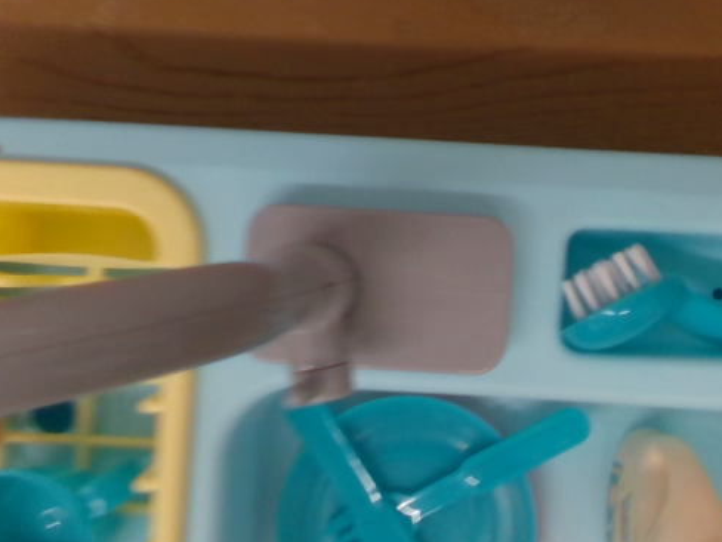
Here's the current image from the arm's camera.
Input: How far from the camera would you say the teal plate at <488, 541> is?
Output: ~34.4 cm
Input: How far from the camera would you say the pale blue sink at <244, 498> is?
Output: ~32.7 cm
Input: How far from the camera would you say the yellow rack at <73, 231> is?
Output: ~32.5 cm
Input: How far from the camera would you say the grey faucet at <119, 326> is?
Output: ~14.5 cm
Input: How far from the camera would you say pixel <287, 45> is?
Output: ~39.2 cm
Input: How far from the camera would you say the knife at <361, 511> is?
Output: ~34.1 cm
